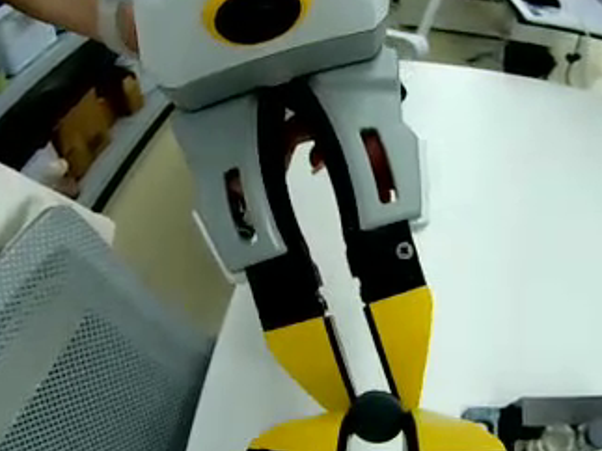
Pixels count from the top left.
From the camera, how far is pixel x=459, y=297? Use inches.

11.3 in.

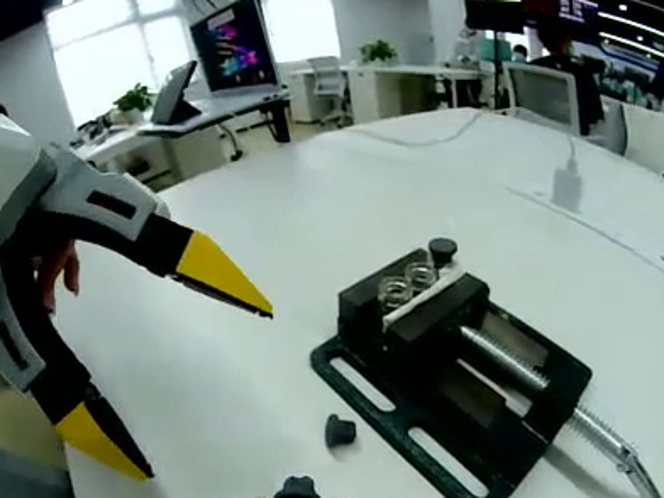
From the camera, how far is pixel x=14, y=322? Use inches.

4.3 in.

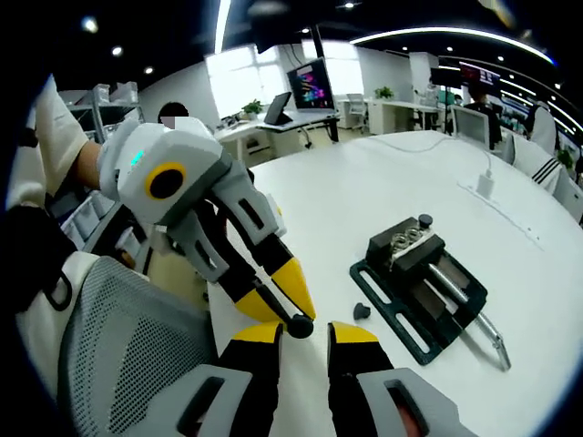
From the camera, how far is pixel x=423, y=149? Use inches.

21.4 in.

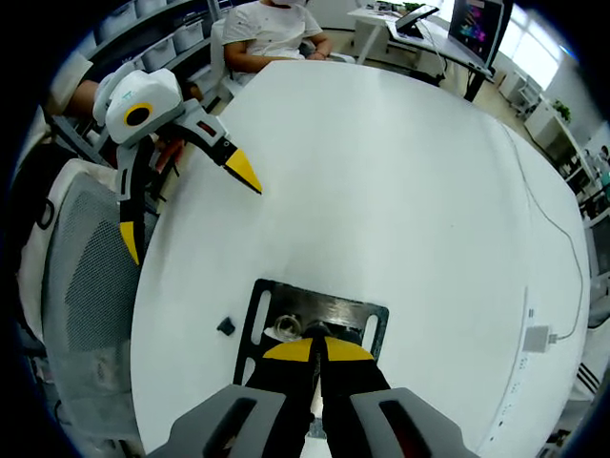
From the camera, how far is pixel x=439, y=114? Use inches.

10.9 in.

